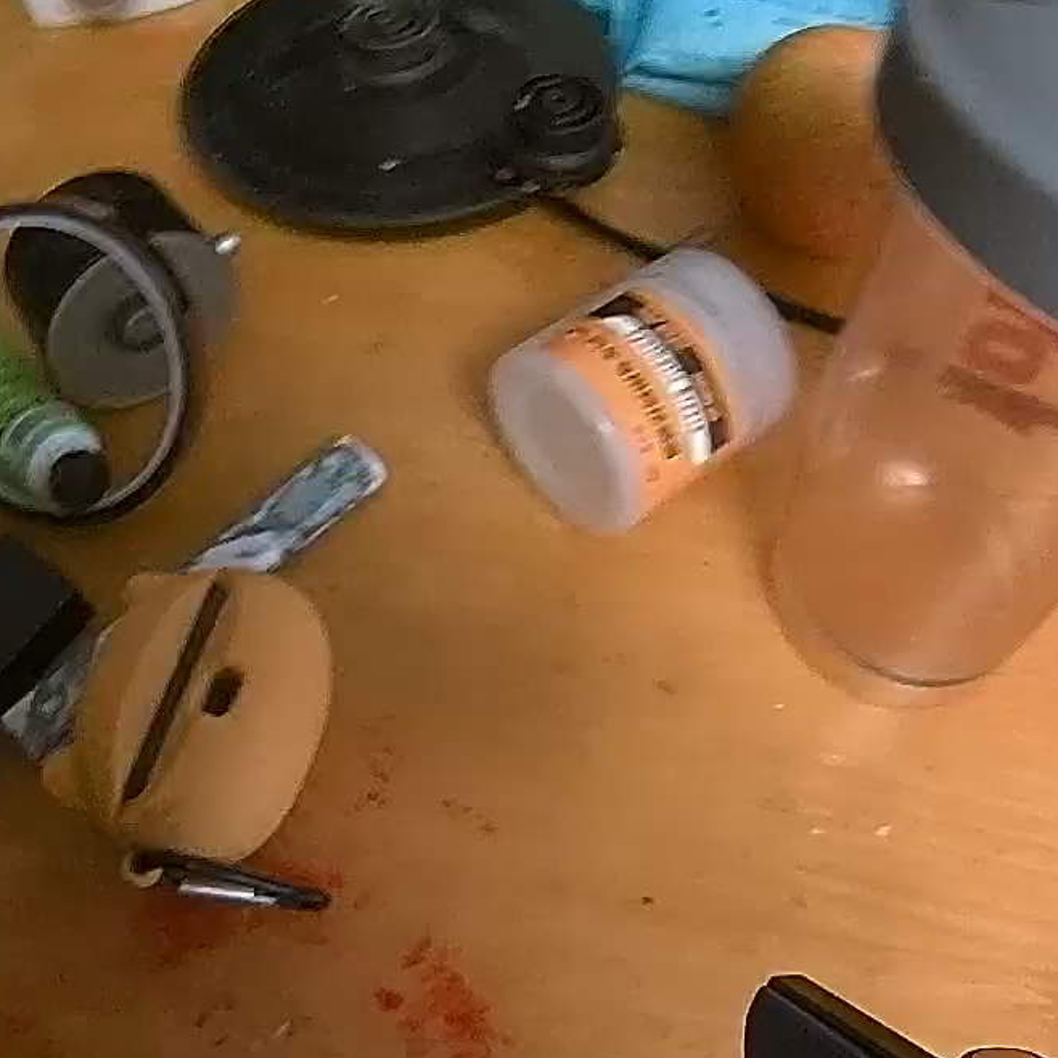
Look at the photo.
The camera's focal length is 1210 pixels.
- Shifting the white pill bottle at pixel (632, 383) which way, right or left in the camera view, would widen the horizontal gap between it and the tan pouch?
- Right
- If a vertical crop line were drawn between the tan pouch and the white pill bottle at pixel (632, 383), which side, right or left, should you keep to retain the tan pouch?
- Left
